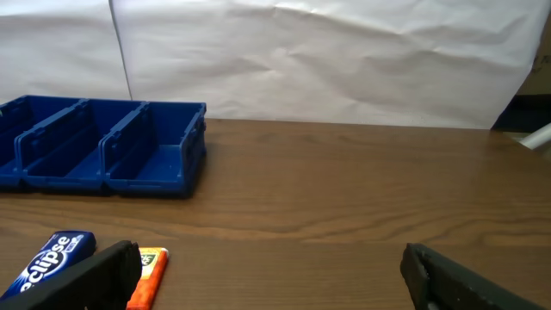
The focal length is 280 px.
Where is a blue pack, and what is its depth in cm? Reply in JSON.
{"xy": [70, 246], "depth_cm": 25.5}
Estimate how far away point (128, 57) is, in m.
0.522
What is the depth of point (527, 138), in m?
0.516
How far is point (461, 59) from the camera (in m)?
0.498
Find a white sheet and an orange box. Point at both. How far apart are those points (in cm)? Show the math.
White sheet: pixel (417, 63), depth ≈ 50.3 cm
Orange box: pixel (153, 254), depth ≈ 26.6 cm
Offset in the image plane ≈ 45.5 cm
Depth offset = 50.3 − 26.6 = 23.7 cm
Distance = √(offset in the image plane² + depth offset²) = √(45.5² + 23.7²) = 51.3 cm
